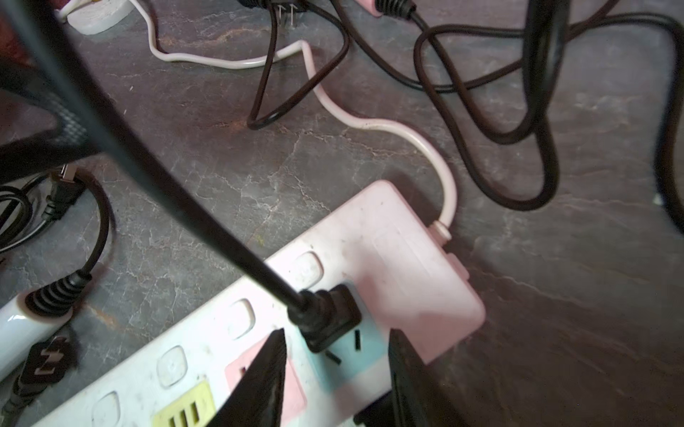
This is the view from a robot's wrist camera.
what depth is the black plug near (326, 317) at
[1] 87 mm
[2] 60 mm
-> [1] 87 mm
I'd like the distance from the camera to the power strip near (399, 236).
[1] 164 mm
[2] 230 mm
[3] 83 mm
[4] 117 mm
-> [4] 117 mm
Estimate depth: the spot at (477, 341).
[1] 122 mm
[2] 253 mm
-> [1] 122 mm
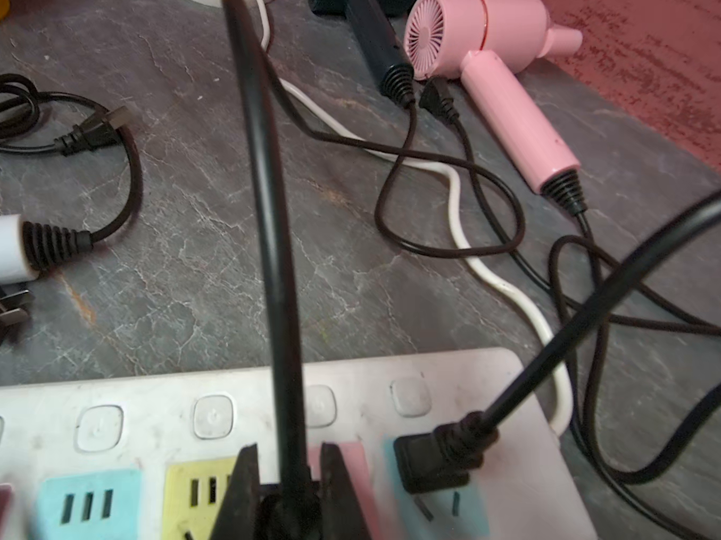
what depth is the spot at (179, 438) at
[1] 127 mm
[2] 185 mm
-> [1] 127 mm
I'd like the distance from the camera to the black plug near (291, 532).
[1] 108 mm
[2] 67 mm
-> [2] 67 mm
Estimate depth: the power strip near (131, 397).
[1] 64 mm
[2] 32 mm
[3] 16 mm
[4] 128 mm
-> [4] 128 mm
